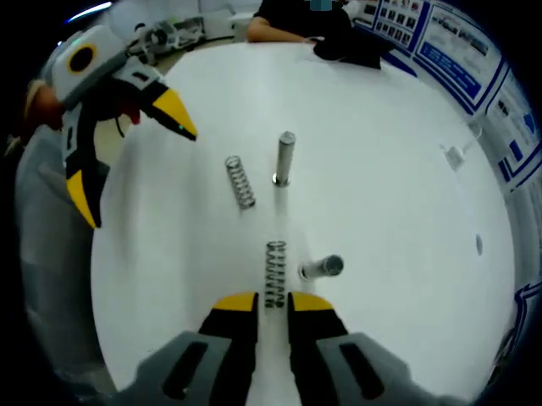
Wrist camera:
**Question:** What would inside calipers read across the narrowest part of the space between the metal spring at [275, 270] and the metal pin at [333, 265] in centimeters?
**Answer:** about 1.1 cm

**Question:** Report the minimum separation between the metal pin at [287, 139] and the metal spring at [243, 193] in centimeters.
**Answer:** about 2.4 cm

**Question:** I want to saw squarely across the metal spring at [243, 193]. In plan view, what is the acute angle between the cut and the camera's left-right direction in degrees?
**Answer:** about 24 degrees

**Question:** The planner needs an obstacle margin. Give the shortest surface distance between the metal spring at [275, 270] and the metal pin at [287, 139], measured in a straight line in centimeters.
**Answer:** about 5.1 cm

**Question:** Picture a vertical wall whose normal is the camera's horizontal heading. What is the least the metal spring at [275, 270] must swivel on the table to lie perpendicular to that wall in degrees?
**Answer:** about 3 degrees

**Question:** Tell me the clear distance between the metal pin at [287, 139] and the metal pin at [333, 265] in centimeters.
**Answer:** about 7.2 cm

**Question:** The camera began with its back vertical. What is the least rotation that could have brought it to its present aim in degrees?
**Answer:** about 65 degrees

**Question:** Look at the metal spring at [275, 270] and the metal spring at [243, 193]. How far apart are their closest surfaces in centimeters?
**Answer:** about 3.4 cm

